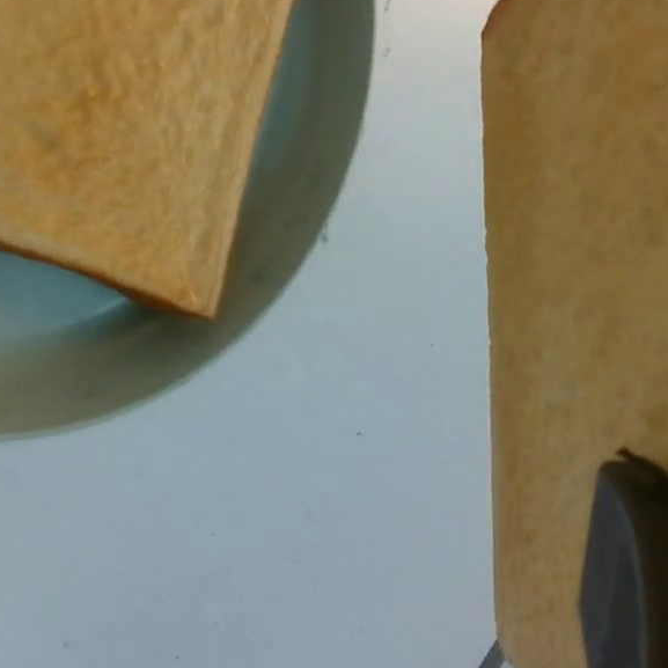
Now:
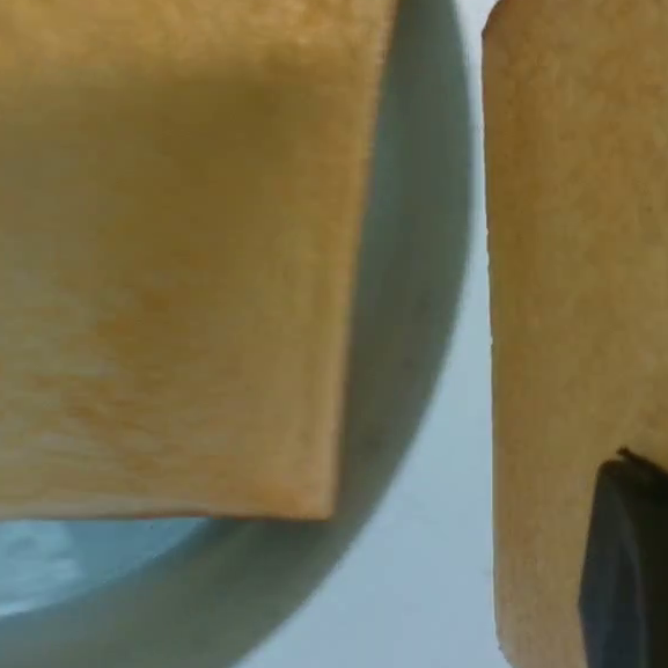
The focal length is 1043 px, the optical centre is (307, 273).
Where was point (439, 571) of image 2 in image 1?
[314, 438]
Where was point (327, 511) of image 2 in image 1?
[210, 311]
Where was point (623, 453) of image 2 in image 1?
on the gripper
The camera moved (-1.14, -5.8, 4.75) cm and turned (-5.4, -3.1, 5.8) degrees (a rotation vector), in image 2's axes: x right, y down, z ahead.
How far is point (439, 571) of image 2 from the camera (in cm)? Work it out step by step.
Same point in image 1: (314, 438)
Lens distortion: small
With the camera's turn undone = (314, 438) rotated by (5.4, 3.1, -5.8) degrees = (382, 334)
Disparity in y = 334 − 571 = -237 px
Pixels from centre = 334 − 273 = 61 px
Depth = (focal length × move down − pixels from centre × move ahead) ÷ disparity = (1043 × (-5.8) − 61 × 4.75) ÷ (-237) = (-6049.4 − 289.75) ÷ (-237) = -6339.15 ÷ (-237) = 26.7 cm
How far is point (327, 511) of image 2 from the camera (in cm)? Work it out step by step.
Same point in image 1: (210, 311)
Lens distortion: small
With the camera's turn undone = (210, 311) rotated by (5.4, 3.1, -5.8) degrees = (266, 220)
Disparity in y = 220 − 511 = -291 px
Pixels from centre = 220 − 273 = -53 px
Depth = (focal length × move down − pixels from centre × move ahead) ÷ disparity = (1043 × (-5.8) − (-53) × 4.75) ÷ (-291) = (-6049.4 − (-251.75)) ÷ (-291) = -5797.65 ÷ (-291) = 19.9 cm
